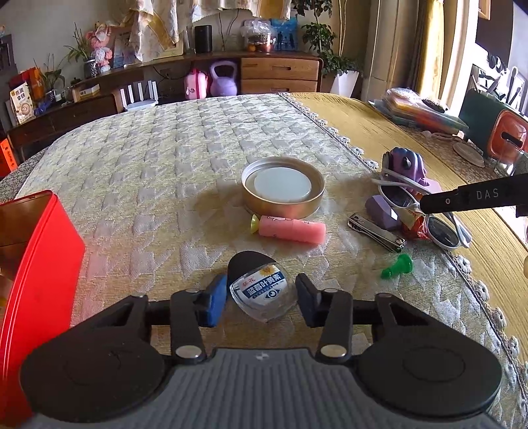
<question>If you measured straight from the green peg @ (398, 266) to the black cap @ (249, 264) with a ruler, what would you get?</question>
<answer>About 11.3 cm</answer>
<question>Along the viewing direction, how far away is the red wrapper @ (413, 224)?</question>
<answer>About 19.4 cm</answer>
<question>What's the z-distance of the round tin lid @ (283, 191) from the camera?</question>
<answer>About 21.3 cm</answer>
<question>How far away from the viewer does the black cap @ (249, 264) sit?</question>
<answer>About 16.1 cm</answer>
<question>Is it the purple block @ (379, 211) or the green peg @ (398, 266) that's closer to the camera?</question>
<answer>The green peg</answer>
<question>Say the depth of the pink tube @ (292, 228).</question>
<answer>About 18.9 cm</answer>
